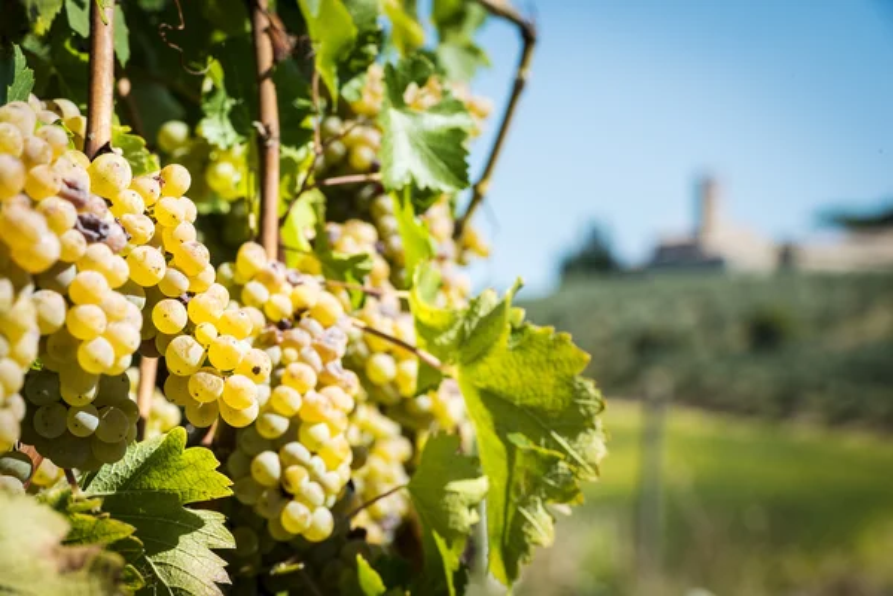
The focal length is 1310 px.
**Question:** Judging by the image, how wide do you think the vine stem at <401, 343> is? Give it in centimeters. Tell me briefly.
**Answer:** The vine stem at <401, 343>: about 0.3 centimeters.

**Question:** What's the physical length of the grape bunch at <295, 401>? Give it in centimeters. Tell me briefly.
**Answer:** 14.5 centimeters, roughly.

